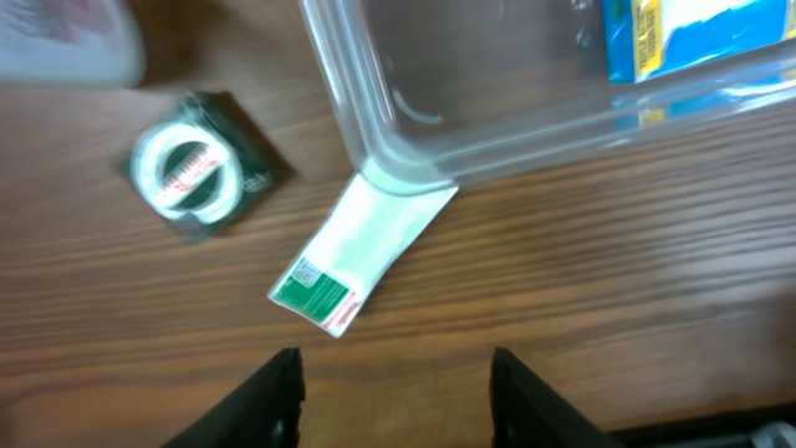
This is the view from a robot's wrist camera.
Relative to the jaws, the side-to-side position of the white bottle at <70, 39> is 5.7 inches left.
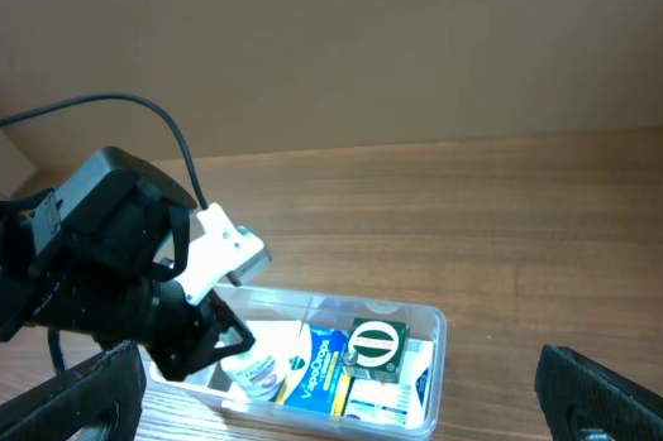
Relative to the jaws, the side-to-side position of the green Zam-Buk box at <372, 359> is 0.9 inches right.
